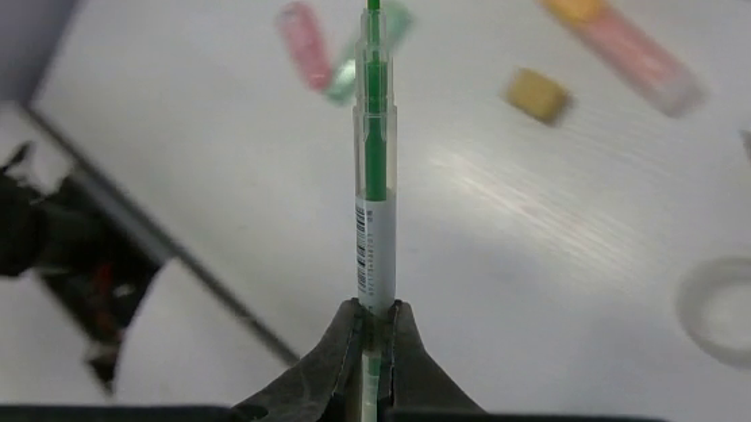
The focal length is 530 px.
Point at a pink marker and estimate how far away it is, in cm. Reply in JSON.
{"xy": [297, 22], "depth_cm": 42.9}
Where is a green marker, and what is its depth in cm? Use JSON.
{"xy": [376, 108], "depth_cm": 11.5}
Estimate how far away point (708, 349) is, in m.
0.265
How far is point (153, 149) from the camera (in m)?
0.494
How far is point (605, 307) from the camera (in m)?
0.291
